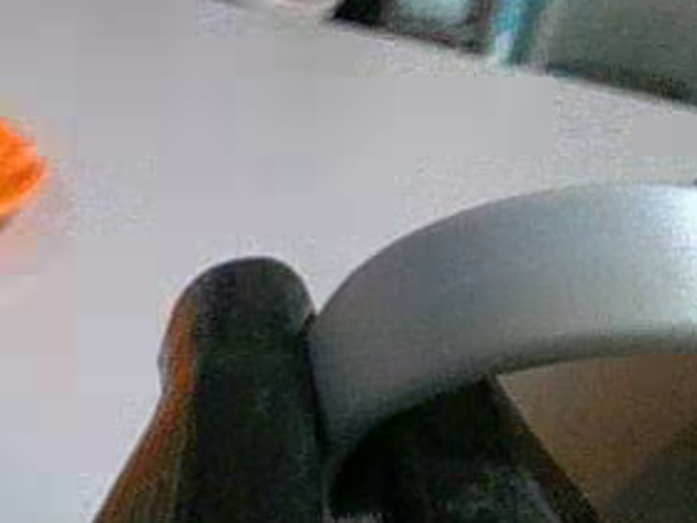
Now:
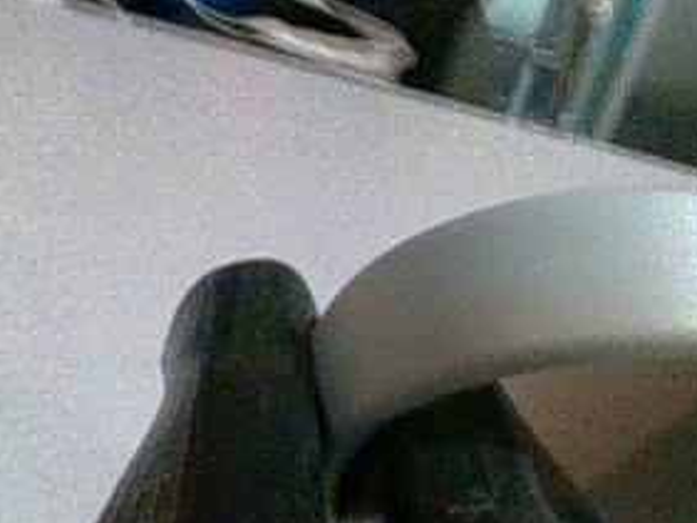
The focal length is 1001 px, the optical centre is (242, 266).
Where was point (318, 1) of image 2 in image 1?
out of view
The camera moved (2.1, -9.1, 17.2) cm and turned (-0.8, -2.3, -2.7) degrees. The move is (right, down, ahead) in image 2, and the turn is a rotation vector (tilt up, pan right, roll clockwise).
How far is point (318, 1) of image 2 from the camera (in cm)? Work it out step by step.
Match in image 1: out of view, so can't triangulate
Depth ≈ 71.1 cm
